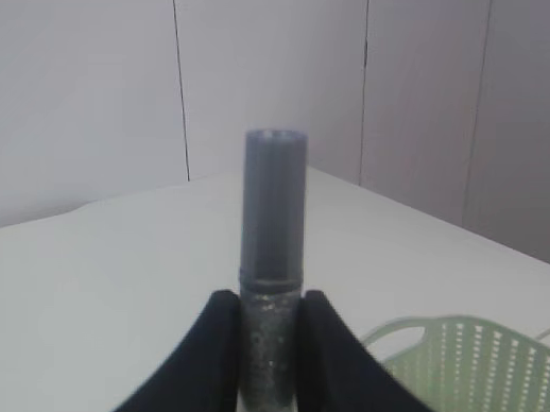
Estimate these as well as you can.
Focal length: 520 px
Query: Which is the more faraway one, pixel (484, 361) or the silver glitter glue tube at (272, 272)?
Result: pixel (484, 361)
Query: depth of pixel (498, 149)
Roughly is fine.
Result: 116 cm
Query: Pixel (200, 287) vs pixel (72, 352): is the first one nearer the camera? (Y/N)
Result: N
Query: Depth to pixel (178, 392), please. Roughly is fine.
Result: 8 cm
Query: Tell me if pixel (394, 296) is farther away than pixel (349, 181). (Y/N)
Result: N
